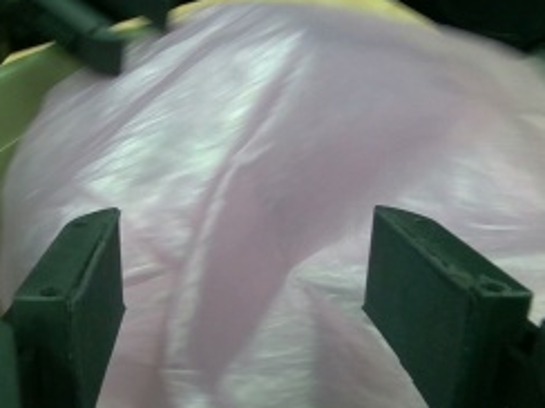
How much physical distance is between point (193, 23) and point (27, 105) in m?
0.085

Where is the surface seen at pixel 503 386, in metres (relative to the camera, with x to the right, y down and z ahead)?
(0.032, 0.026, 0.074)

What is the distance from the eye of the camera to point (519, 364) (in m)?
0.070

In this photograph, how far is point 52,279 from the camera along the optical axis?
0.067m

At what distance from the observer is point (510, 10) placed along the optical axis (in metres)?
1.652

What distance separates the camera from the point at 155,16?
0.705 feet

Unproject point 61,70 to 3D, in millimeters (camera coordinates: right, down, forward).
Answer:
(-97, -62, 212)

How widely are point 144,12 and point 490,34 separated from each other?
1.762 metres

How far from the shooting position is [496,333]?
0.236ft

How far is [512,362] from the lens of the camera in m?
0.071

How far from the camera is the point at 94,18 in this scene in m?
0.187

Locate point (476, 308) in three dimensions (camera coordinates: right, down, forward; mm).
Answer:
(28, 14, 71)

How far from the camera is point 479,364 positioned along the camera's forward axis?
0.074m

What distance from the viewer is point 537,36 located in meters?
1.786

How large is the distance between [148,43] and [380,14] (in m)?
0.509
